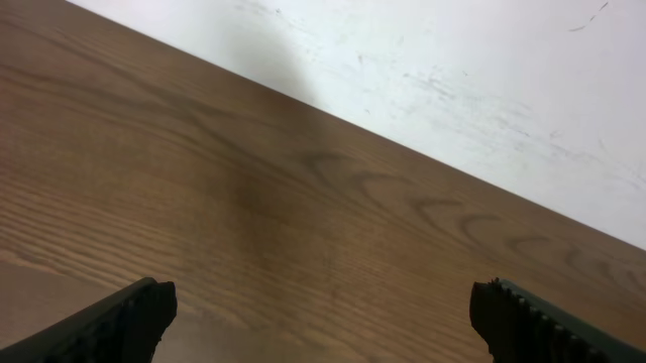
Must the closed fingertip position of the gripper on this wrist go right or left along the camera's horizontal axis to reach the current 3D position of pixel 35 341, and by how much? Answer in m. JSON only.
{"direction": "left", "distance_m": 0.050}

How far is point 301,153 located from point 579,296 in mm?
567

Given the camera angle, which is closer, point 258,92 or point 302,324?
point 302,324

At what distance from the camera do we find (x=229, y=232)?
434 millimetres

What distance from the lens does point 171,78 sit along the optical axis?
1.614 feet

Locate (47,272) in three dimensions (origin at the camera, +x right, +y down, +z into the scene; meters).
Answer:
(-0.303, 0.099, 0.355)

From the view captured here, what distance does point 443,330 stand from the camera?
0.48 meters

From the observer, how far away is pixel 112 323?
0.228ft

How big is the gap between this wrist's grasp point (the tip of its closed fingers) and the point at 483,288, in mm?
46

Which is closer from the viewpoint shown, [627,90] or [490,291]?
[490,291]

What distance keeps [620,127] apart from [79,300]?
0.70 m

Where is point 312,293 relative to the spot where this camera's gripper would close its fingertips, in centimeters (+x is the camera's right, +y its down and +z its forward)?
(-1.6, 11.6, 34.3)

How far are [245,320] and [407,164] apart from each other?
14.10 inches

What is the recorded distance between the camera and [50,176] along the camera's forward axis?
390 mm

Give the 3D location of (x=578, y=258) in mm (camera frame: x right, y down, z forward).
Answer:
(489, 148, 626)

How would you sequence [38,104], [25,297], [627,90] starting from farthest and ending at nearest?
[38,104] > [627,90] > [25,297]

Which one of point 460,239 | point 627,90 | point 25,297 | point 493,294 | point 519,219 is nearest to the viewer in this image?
point 493,294

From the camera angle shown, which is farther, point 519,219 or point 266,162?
point 519,219

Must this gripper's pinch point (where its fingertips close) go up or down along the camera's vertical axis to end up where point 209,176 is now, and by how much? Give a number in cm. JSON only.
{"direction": "up", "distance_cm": 4.1}

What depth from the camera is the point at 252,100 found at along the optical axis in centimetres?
52.3

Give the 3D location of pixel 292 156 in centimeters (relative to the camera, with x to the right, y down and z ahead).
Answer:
(-5.1, -3.9, 50.7)

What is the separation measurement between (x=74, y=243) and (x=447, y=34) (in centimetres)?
49.8

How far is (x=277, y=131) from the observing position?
20.28 inches

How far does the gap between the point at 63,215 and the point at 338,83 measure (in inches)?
15.56

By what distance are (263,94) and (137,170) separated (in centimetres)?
22.2

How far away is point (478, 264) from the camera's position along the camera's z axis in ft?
1.78

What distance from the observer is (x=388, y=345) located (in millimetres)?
445
